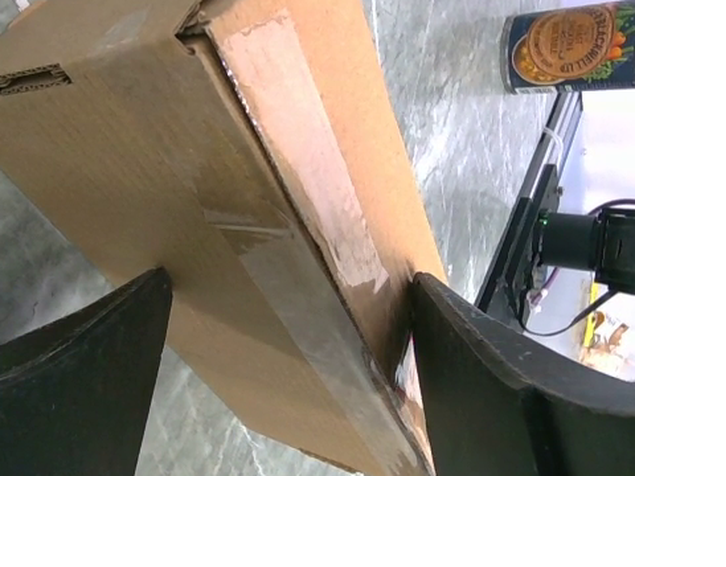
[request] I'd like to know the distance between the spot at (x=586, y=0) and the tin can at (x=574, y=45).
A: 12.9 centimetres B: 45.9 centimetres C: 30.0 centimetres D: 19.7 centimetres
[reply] C
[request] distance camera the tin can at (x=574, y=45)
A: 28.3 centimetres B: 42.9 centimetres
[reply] B
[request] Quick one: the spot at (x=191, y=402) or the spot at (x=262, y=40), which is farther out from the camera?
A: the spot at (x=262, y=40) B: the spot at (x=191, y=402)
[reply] B
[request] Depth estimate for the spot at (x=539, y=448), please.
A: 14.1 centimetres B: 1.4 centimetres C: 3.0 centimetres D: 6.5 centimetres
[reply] D
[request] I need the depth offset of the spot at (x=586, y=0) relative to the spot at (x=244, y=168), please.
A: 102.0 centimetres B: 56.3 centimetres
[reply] B
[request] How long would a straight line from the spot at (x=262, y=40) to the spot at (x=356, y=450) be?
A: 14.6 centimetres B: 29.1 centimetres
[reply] A
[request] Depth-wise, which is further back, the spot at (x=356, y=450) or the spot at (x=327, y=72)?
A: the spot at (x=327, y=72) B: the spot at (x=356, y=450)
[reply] B
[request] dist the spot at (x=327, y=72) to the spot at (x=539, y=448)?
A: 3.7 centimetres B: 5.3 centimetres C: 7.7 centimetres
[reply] C
